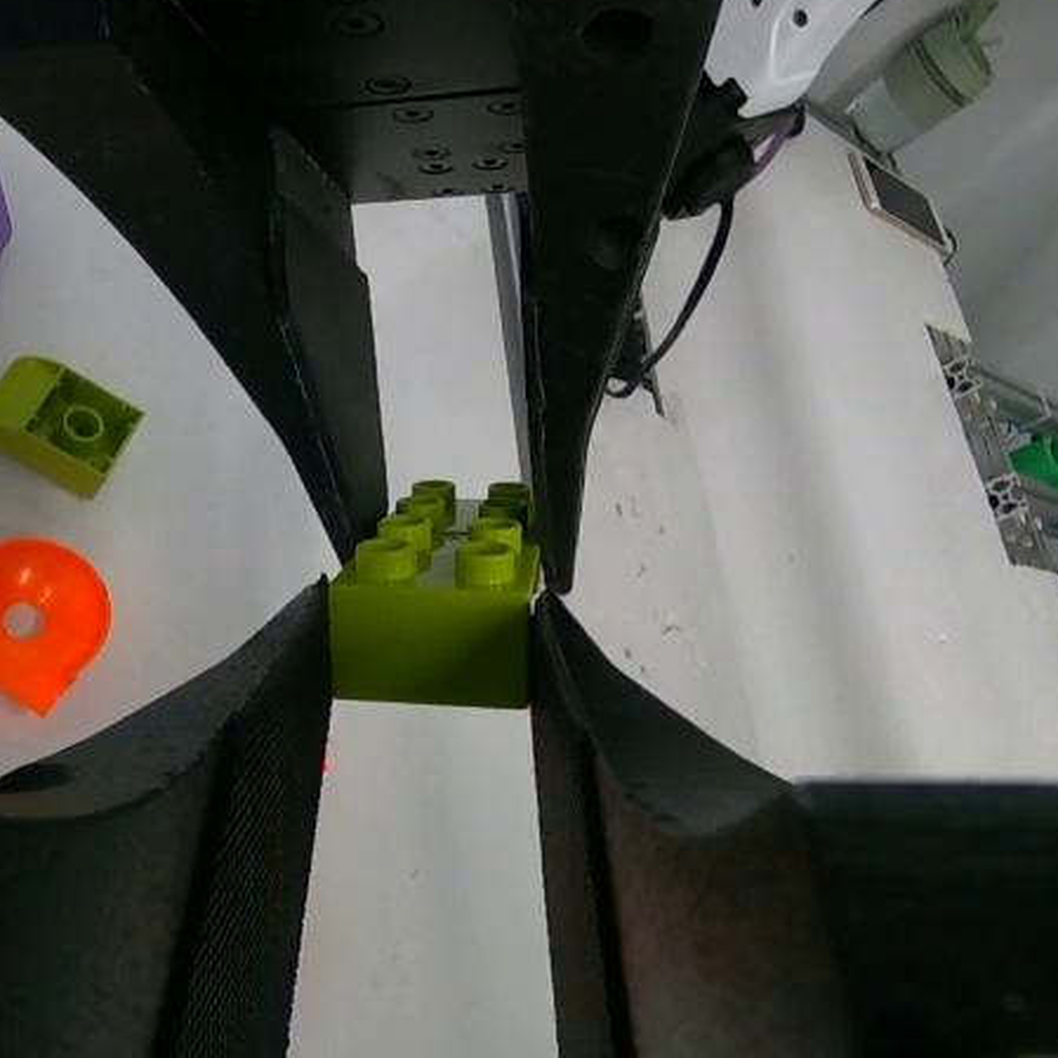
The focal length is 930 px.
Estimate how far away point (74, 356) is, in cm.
34.4
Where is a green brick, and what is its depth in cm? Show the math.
Location: (415, 639)
Endpoints: (330, 588), (530, 598)
Apparent size = √((530 - 330)² + (598 - 588)²) = 200 px
Actual size ≈ 3.0 cm
Depth = focal length × actual size / apparent size = 930 × 3.0 / 200 = 13.9 cm
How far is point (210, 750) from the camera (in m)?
0.084
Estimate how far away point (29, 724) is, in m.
0.286
